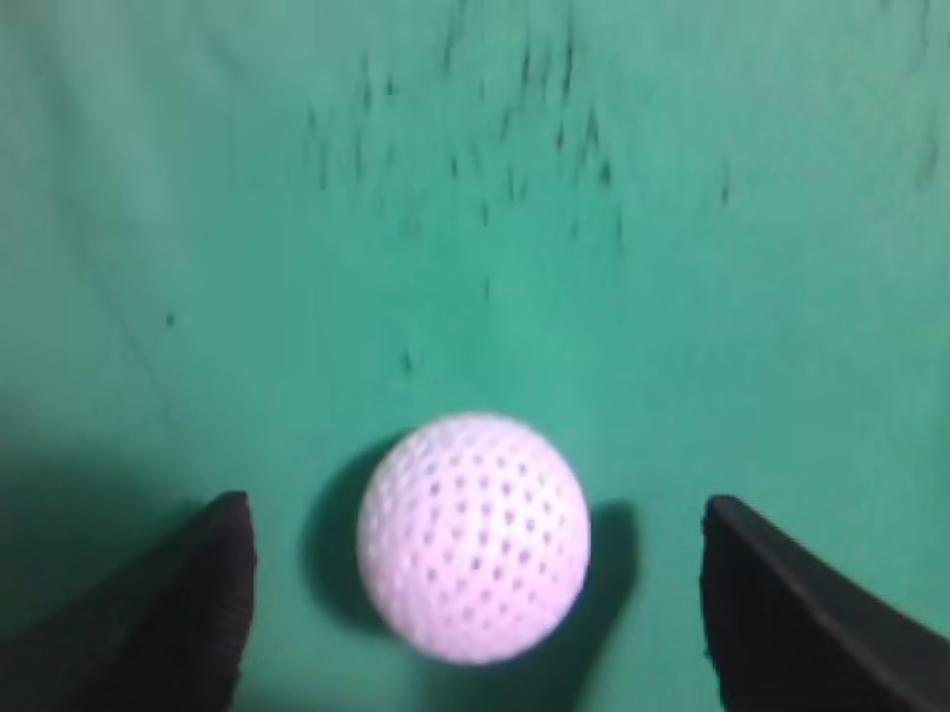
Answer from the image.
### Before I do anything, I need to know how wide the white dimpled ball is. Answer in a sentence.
It measures about 4 centimeters.

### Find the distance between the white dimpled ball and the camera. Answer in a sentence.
It's roughly 12 centimeters from the lens.

